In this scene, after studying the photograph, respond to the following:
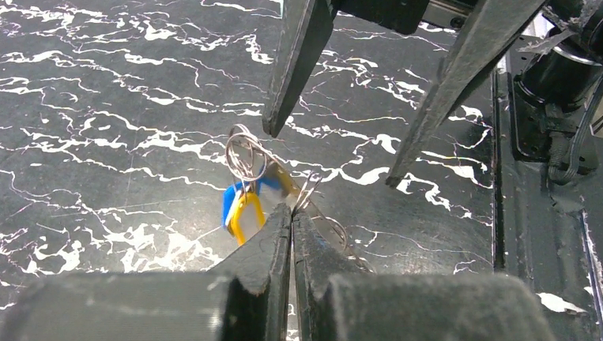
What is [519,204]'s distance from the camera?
0.970 ft

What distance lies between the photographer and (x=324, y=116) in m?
0.354

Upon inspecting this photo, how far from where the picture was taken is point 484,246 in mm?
271

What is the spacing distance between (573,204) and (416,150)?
0.851 ft

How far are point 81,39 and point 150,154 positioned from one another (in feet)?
0.776

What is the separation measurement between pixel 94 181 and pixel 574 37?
438 mm

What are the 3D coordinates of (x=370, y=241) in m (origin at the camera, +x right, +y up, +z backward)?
(0.055, -0.057, -0.274)

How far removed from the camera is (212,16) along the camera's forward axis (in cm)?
46.6

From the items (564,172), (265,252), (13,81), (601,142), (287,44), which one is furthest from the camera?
(13,81)

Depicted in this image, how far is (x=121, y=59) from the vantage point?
41.2 cm

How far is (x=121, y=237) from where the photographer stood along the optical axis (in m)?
0.275

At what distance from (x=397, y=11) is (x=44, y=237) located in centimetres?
30.9

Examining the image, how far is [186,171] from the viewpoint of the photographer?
314 millimetres

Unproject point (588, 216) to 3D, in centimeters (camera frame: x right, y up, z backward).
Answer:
(23.9, -3.9, -28.4)

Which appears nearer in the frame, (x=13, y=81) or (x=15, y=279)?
(x=15, y=279)

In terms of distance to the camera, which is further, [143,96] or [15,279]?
[143,96]

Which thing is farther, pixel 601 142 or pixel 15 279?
pixel 601 142

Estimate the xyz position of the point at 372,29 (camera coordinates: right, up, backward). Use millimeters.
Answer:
(93, 184, -446)

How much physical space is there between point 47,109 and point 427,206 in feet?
1.311

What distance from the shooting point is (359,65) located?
402 mm

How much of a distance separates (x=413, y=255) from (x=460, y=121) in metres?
0.161

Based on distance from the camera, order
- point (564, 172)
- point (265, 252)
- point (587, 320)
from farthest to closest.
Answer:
point (564, 172) > point (587, 320) > point (265, 252)

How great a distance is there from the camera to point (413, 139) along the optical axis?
0.121 m
